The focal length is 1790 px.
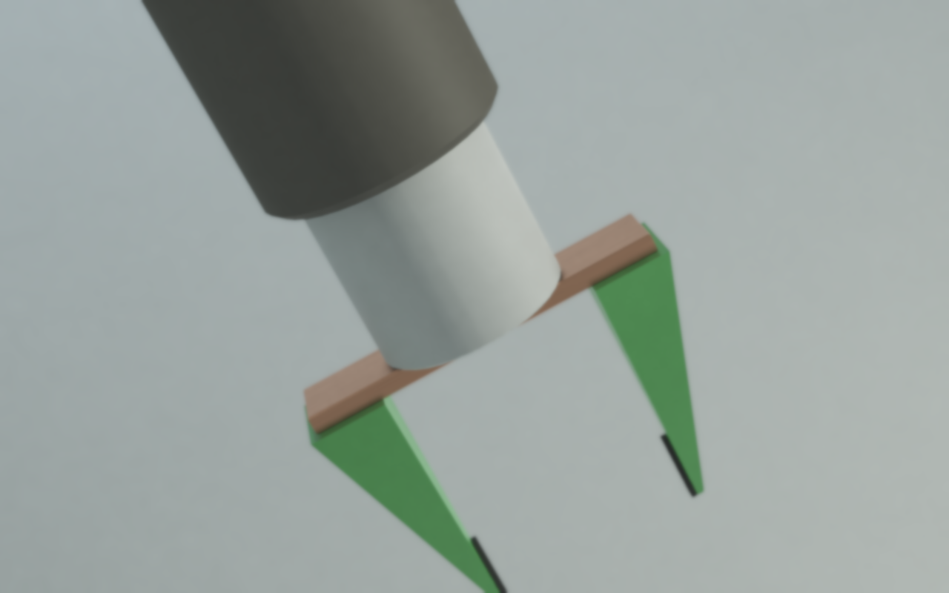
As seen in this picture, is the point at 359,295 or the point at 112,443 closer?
the point at 359,295

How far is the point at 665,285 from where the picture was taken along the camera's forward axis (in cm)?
50.6

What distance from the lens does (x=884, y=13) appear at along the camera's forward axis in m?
1.203

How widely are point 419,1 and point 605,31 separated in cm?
74.4

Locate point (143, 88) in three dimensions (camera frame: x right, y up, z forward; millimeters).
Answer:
(-213, 134, 1151)

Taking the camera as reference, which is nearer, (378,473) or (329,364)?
(378,473)

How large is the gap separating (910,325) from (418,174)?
62.1cm

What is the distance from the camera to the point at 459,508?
3.110 feet

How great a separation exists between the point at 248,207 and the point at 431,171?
2.056 ft

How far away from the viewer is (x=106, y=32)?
1.185m

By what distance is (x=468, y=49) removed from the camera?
475 mm

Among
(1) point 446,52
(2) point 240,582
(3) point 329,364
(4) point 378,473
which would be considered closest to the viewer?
(1) point 446,52

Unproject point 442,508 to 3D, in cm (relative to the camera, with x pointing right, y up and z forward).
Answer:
(-0.9, -6.2, 52.2)

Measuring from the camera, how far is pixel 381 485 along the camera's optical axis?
51.4 cm

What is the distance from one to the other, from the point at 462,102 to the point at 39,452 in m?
0.569

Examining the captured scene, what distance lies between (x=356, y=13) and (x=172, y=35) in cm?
5.0

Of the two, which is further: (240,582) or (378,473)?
(240,582)

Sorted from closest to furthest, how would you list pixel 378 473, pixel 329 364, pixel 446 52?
1. pixel 446 52
2. pixel 378 473
3. pixel 329 364

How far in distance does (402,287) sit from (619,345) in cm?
7.9

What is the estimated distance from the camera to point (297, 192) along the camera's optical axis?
0.467 m

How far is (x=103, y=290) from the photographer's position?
1042mm

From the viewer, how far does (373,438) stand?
50.7 centimetres

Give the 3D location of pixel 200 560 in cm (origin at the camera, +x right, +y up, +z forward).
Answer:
(-14.2, -13.7, 92.6)
